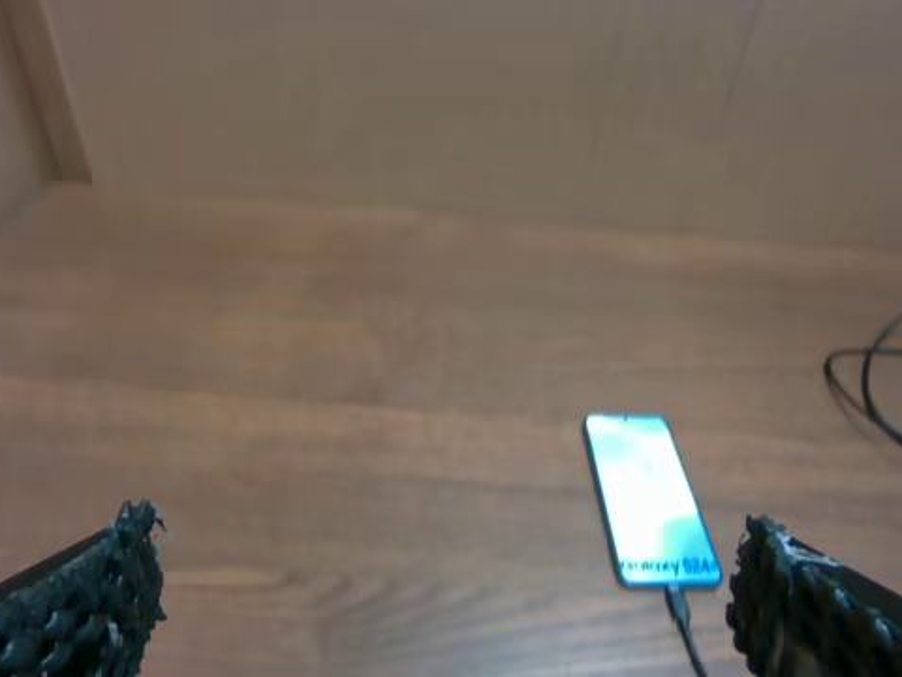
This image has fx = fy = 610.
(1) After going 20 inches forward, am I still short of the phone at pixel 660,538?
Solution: No
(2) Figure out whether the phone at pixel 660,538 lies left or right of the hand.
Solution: Right
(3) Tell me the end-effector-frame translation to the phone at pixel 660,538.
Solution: 6.0 inches to the right, 10.2 inches down and 10.7 inches forward
